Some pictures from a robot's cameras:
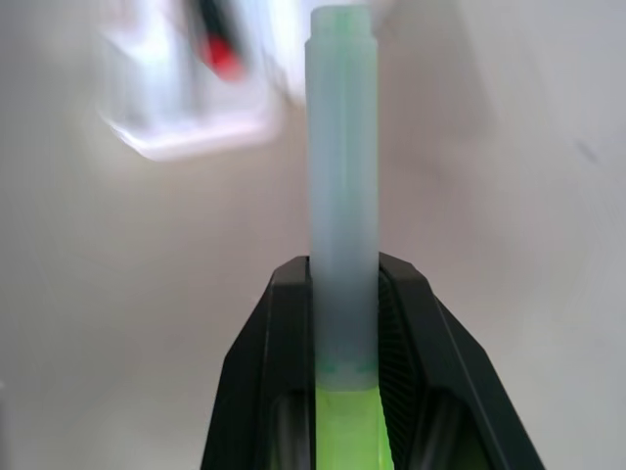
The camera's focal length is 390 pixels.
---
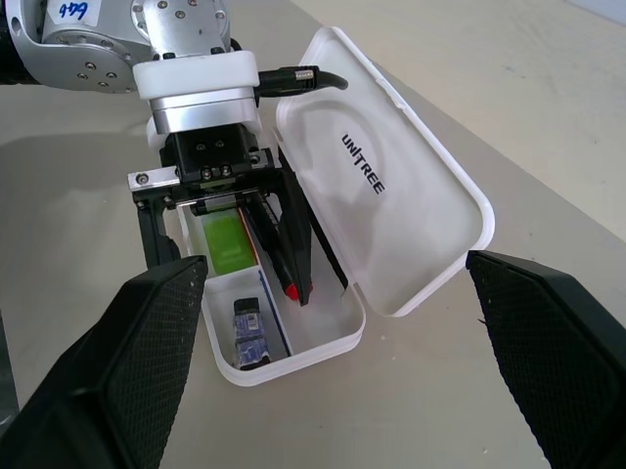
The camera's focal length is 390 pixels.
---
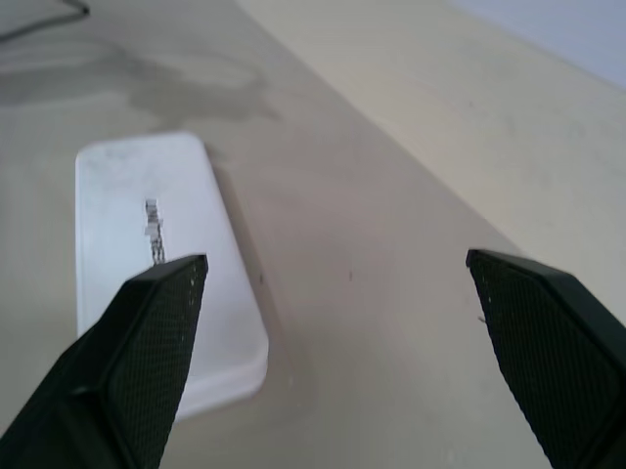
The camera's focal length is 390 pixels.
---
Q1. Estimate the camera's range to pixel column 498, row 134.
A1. 389 millimetres

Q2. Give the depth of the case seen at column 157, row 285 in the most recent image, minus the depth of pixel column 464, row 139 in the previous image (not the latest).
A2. -270 millimetres

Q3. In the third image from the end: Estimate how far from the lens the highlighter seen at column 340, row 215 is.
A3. 81 millimetres

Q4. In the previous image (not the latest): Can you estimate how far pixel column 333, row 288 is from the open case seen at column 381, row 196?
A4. 64 millimetres

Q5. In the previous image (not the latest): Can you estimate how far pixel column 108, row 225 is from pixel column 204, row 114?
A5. 126 millimetres

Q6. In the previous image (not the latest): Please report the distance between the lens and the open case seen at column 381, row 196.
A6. 222 millimetres

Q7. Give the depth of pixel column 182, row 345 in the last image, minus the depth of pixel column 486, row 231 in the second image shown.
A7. -84 millimetres

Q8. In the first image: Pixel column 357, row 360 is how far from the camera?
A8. 79 millimetres

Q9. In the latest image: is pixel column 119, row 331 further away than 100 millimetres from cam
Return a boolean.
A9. false

